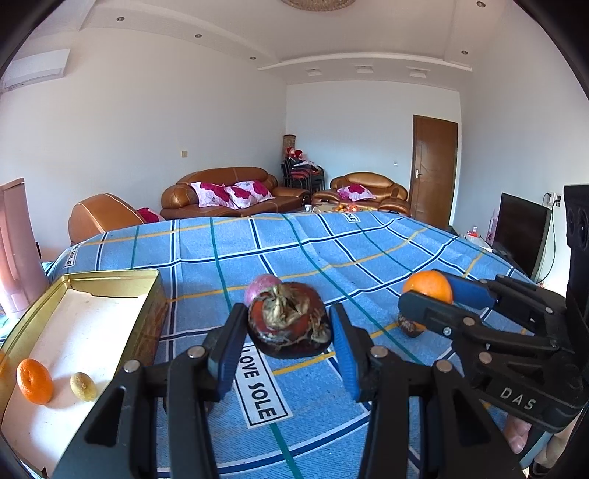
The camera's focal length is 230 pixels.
the dark brown-red fruit at (289,325)_width ... 0.039 m
